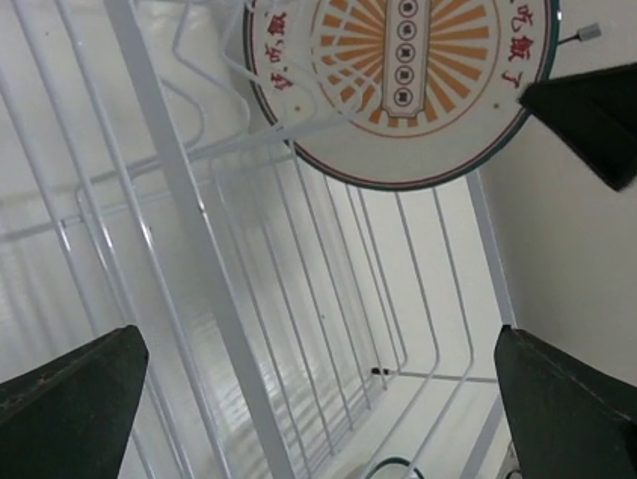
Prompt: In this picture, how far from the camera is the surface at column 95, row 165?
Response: ~11.7 inches

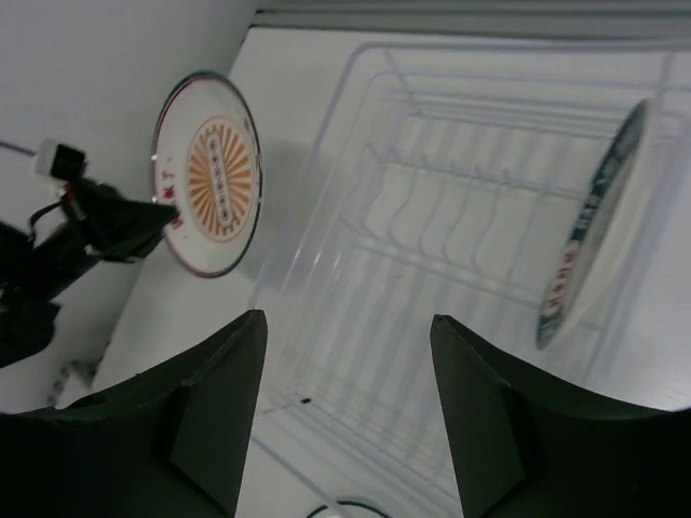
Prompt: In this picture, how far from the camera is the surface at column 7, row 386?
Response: ~29.5 inches

